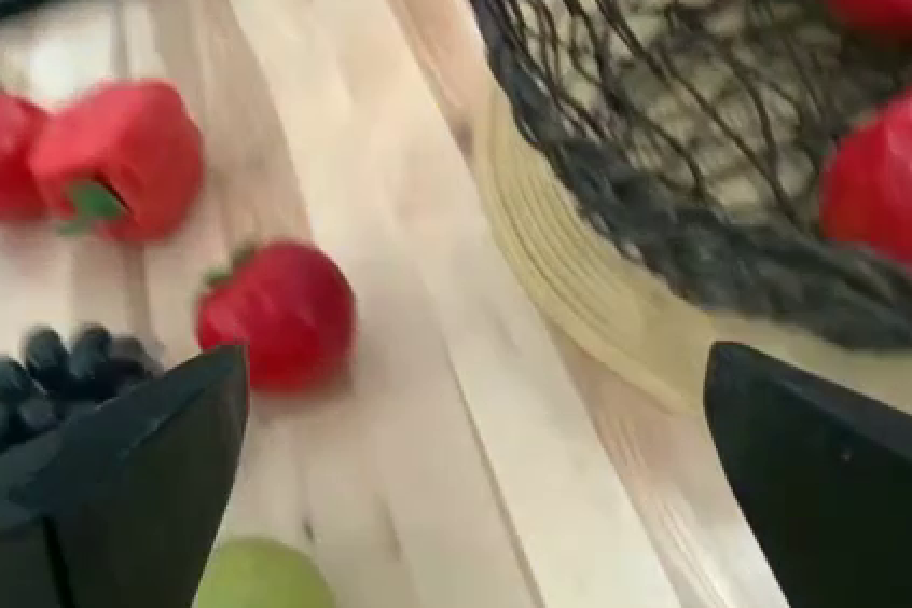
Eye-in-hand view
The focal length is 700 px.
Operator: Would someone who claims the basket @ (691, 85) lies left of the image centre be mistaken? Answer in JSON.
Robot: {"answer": "yes"}
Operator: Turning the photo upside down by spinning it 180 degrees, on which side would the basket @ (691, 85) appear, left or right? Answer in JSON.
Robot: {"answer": "left"}
